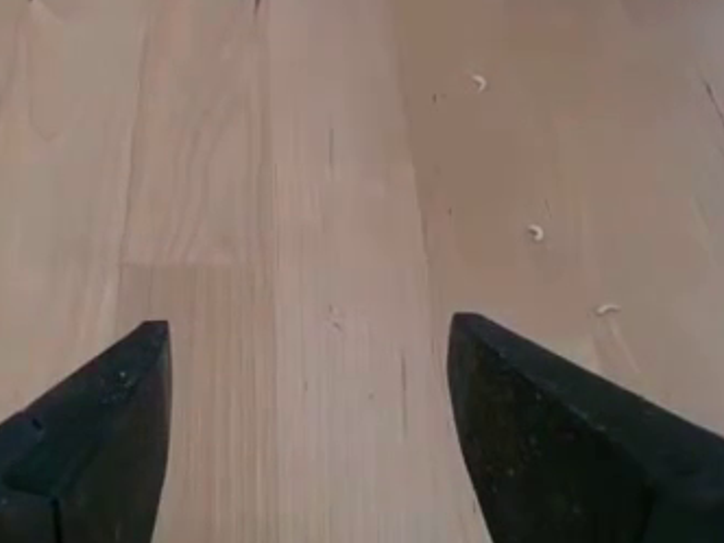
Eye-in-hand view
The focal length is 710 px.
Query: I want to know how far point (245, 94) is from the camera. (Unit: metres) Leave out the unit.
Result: 0.243
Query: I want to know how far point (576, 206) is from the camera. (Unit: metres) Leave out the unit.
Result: 0.244
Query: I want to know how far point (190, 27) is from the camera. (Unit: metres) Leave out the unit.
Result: 0.254
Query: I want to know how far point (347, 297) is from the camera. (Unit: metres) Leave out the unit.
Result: 0.215
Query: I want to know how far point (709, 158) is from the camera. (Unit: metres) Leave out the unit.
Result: 0.262
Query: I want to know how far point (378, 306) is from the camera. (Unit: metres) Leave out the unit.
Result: 0.215
